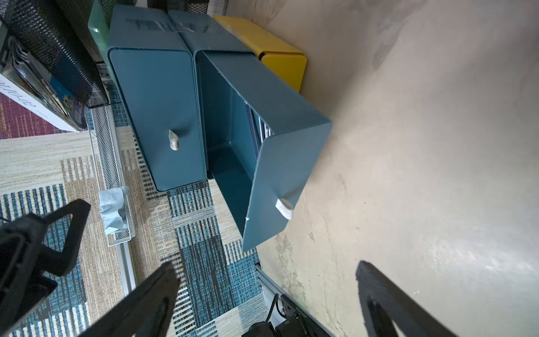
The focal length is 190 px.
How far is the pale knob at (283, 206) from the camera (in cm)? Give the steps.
Real span ≈ 2.0 cm
Endpoints: (277, 200), (292, 215)
Span in pixels = √((292 - 277)² + (215 - 200)²) = 21 px
Distance from the camera = focal length · real span / span in pixels = 190 · 2.0 / 21 = 18.1 cm
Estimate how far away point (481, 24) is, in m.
0.12
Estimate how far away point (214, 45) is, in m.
0.22
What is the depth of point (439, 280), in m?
0.18
